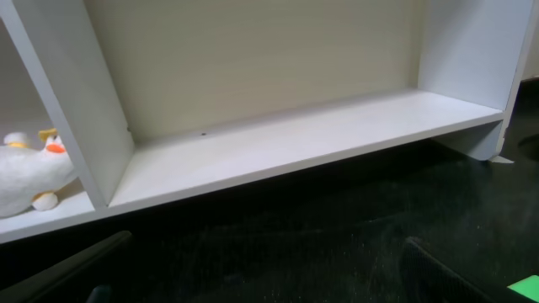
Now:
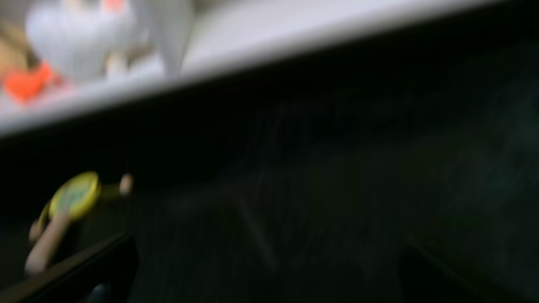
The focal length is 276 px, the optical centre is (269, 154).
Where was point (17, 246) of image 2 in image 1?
out of view
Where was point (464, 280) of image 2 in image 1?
on the gripper
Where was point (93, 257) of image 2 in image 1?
on the gripper
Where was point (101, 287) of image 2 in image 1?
on the gripper
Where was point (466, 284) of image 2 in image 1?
on the gripper
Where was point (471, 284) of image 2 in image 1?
on the gripper
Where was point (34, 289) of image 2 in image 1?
on the gripper
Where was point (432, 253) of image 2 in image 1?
on the gripper
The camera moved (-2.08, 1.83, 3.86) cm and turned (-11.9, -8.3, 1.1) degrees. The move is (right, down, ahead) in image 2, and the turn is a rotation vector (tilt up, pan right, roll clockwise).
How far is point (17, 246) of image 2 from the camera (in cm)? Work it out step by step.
Same point in image 1: out of view, so can't triangulate
Estimated depth ≈ 32.8 cm
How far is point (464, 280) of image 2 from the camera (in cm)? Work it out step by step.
Same point in image 1: it moves with the camera, so can't triangulate
Estimated depth ≈ 7.0 cm
